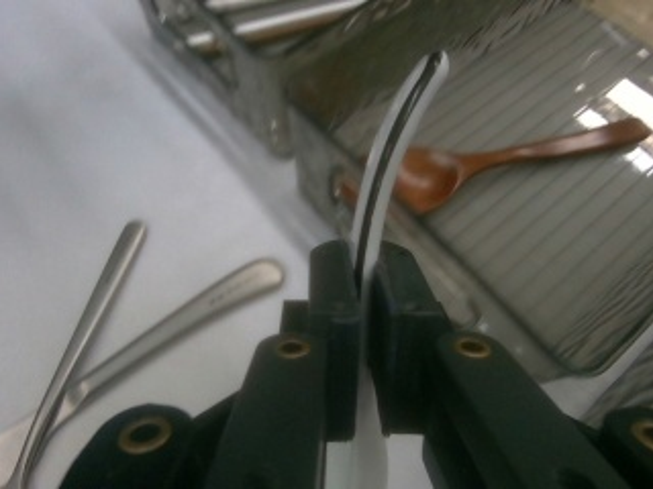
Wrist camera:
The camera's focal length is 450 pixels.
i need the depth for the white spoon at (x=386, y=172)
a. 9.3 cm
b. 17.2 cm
a.
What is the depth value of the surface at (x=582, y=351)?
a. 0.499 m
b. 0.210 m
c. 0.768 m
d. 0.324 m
b.
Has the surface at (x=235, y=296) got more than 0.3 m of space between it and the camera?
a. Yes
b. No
b.
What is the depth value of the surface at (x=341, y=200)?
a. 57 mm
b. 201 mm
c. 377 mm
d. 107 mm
b.
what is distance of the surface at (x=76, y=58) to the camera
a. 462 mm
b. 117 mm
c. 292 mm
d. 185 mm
c.
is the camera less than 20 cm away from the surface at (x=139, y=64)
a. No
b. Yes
a.
